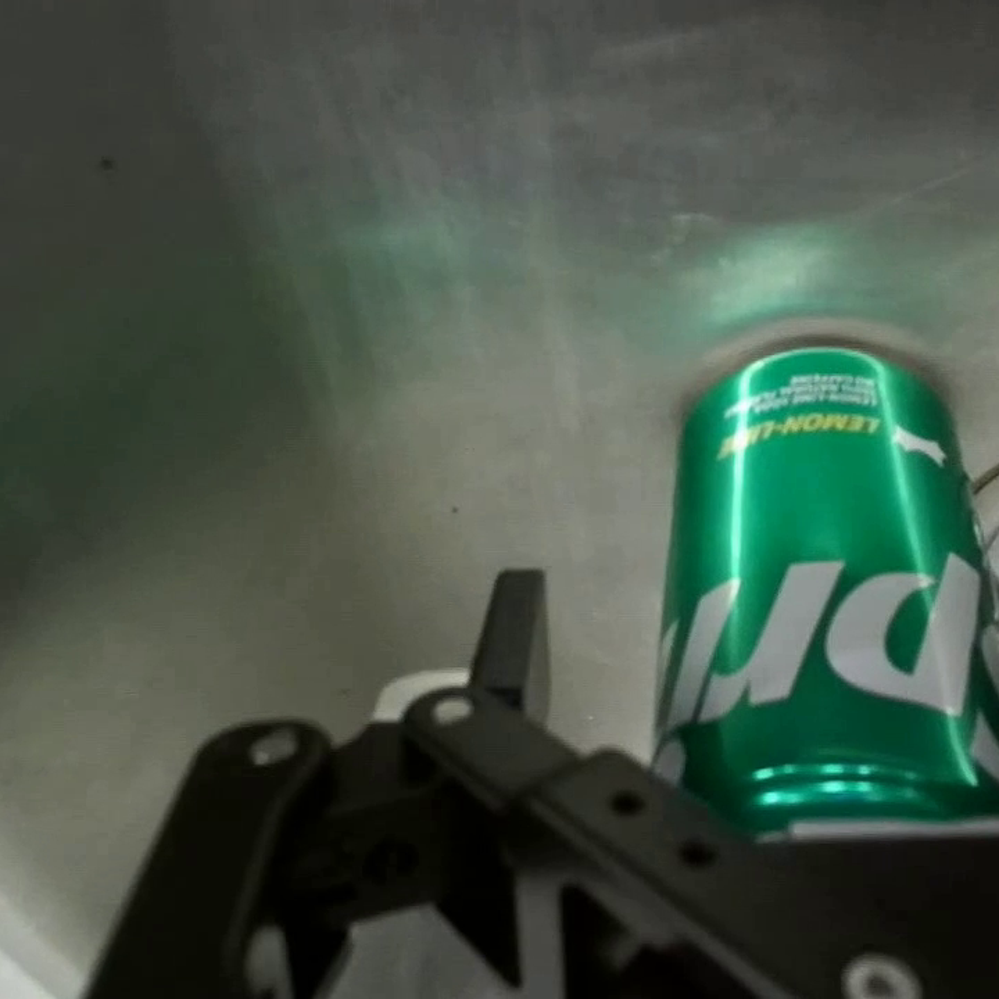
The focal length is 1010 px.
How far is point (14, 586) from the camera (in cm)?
11.9
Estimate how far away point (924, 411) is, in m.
0.184
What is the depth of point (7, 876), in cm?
12.1
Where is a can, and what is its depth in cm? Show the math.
Location: (806, 508)
Endpoints: (663, 598), (994, 578)
Size in the image = √((994 − 663)² + (598 − 578)²) = 332 px
Real size ≈ 5.4 cm
Distance = focal length × real size ÷ size in the image = 1010 × 5.4 ÷ 332 = 16.4 cm
